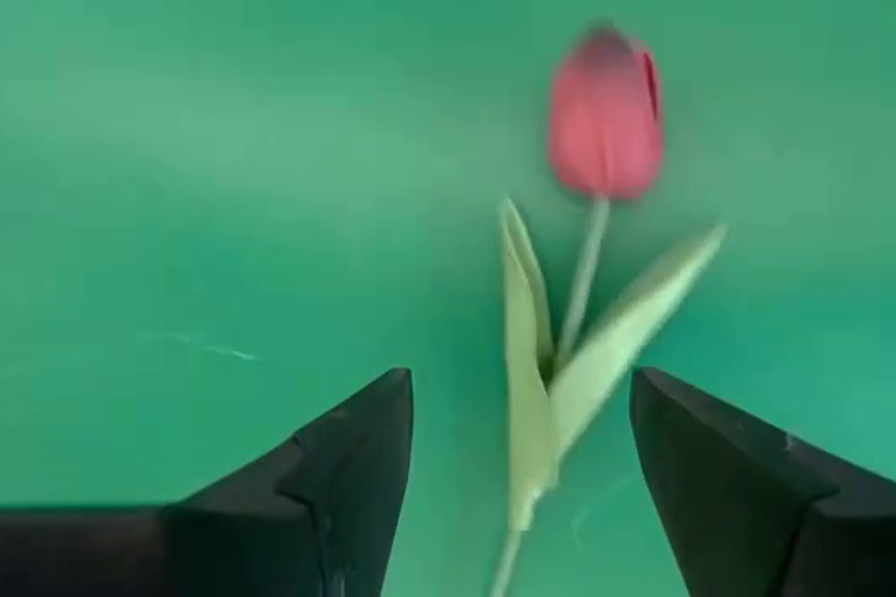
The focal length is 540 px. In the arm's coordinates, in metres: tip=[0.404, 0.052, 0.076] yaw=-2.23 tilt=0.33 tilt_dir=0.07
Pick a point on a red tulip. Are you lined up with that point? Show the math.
Red tulip: pixel (604, 148)
Going straight down, the gripper lands at: (559, 325)
Gap right in the image ~ 0.013 m
Gap up in the image ~ 0.055 m
Image right, in the arm's axes = (cos(yaw), sin(yaw)) = (cos(-2.23), sin(-2.23)) = (-0.612, -0.790)
Image up, in the arm's axes = (-sin(yaw), cos(yaw)) = (0.790, -0.612)
Move = gap right * image right + gap up * image up = 0.013 * (-0.612, -0.790) + 0.055 * (0.790, -0.612) = (0.035, -0.044) m
New position = tip + move = (0.404, 0.052) + (0.035, -0.044) = (0.439, 0.008) m
Length of the move = sqrt(0.035**2 + (-0.044)**2) = 0.056 m
Lined up (within 0.02 m)? 0.056 >= 0.02, so no
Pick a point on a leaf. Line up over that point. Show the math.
Leaf: pixel (637, 315)
Going straight down, the gripper lands at: (559, 325)
Gap right in the image ~ 0.025 m
Gap up in the image ~ 0.005 m
Image right, in the arm's axes = (cos(yaw), sin(yaw)) = (cos(-2.23), sin(-2.23)) = (-0.612, -0.790)
Image up, in the arm's axes = (-sin(yaw), cos(yaw)) = (0.790, -0.612)
Move = gap right * image right + gap up * image up = 0.025 * (-0.612, -0.790) + 0.005 * (0.790, -0.612) = (-0.011, -0.023) m
New position = tip + move = (0.404, 0.052) + (-0.011, -0.023) = (0.393, 0.029) m
Length of the move = sqrt((-0.011)**2 + (-0.023)**2) = 0.025 m
Lined up already (within 0.02 m)? 0.025 >= 0.02, so no
